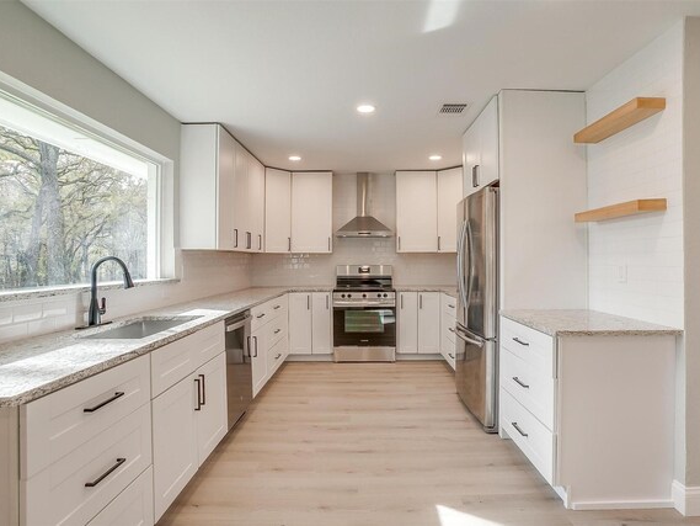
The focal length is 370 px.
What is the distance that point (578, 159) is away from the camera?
98.0 inches

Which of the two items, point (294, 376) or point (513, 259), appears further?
point (294, 376)

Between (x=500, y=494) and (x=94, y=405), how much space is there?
195 centimetres

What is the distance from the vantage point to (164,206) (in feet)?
10.1

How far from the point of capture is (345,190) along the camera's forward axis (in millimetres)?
5020

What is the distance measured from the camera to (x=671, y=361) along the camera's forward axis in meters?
1.77

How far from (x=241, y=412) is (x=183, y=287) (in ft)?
3.79

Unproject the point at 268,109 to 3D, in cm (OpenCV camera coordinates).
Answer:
(-61, -117, 284)

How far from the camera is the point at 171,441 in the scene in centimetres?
182

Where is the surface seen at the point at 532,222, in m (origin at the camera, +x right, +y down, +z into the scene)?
(1.26, -0.28, 2.50)

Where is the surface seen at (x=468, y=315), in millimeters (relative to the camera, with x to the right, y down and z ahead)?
(960, 427, 2948)

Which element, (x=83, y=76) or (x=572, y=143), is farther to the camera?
(x=572, y=143)

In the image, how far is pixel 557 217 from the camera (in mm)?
2495

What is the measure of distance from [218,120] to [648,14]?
2.87 m

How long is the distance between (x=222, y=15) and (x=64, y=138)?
1178 millimetres

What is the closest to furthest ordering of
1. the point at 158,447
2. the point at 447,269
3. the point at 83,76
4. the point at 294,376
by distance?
the point at 158,447 → the point at 83,76 → the point at 294,376 → the point at 447,269

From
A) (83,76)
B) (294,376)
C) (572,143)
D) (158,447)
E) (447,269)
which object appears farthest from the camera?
(447,269)

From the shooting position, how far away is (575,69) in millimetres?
2212

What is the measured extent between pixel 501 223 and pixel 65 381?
95.9 inches

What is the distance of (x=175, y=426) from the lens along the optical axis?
186 cm

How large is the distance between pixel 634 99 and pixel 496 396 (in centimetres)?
200

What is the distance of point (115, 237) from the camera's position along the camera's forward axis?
2602 millimetres
